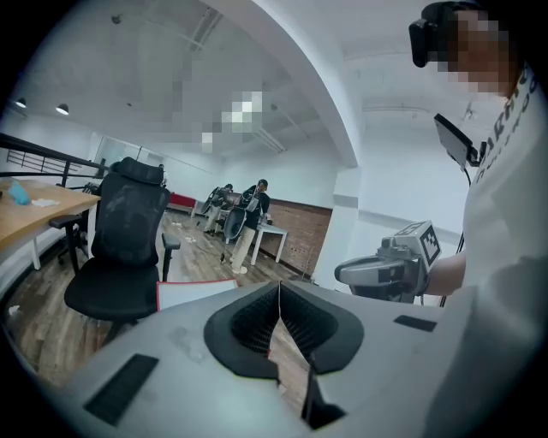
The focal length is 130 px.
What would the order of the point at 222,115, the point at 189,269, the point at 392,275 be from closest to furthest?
the point at 392,275 < the point at 189,269 < the point at 222,115

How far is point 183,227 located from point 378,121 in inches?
198.35

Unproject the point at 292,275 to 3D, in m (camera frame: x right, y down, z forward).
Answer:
(0.279, 1.093, 2.394)

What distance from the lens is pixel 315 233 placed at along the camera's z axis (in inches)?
96.88

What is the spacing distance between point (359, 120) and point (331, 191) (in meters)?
1.308

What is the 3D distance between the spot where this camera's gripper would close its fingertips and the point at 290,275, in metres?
2.498

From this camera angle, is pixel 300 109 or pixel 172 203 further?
pixel 172 203

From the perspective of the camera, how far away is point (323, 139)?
256.2 cm

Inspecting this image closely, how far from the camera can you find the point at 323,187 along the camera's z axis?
2.407 m

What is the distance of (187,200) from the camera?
15.175ft

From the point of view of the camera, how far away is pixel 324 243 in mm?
2111

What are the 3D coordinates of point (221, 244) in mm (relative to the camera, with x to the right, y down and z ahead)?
(-1349, 607, 2918)

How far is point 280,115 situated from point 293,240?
2.785 m

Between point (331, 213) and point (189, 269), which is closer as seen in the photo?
point (189, 269)

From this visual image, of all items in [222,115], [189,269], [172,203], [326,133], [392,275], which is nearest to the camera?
[392,275]

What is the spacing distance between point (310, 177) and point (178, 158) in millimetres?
5282

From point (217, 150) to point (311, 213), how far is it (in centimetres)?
512.7

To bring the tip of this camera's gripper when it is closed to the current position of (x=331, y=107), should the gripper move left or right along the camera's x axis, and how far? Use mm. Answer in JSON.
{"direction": "right", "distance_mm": 504}

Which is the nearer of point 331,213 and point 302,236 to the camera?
point 331,213

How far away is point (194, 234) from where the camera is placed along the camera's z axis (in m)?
2.873

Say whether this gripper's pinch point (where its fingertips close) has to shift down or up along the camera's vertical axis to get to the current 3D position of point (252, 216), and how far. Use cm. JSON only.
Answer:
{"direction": "up", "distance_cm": 8.3}

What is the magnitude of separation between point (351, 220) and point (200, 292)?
2.102m

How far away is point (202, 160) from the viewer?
16.260 ft

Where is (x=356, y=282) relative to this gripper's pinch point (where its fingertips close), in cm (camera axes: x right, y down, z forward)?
(10.2, 3.6, 4.5)

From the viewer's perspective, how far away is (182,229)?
290.6 cm

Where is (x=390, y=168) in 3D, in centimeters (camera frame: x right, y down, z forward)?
(178.6, -79.9, 161.7)

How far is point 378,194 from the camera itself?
1.706m
